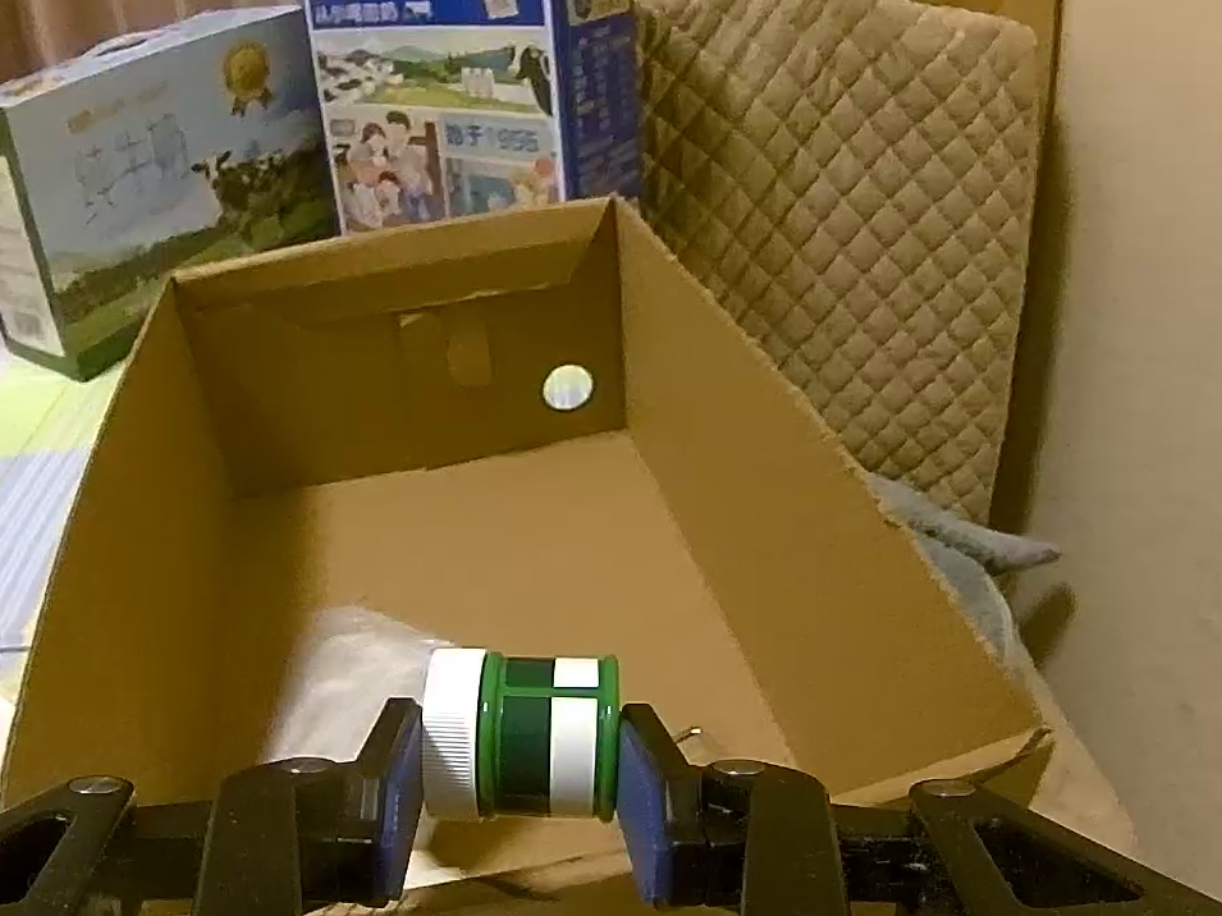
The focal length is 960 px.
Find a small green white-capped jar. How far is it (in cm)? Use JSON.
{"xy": [517, 733], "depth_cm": 13.6}
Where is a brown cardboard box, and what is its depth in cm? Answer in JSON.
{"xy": [332, 422], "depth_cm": 46.4}
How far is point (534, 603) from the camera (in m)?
0.41
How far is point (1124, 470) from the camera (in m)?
0.73
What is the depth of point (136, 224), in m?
0.61
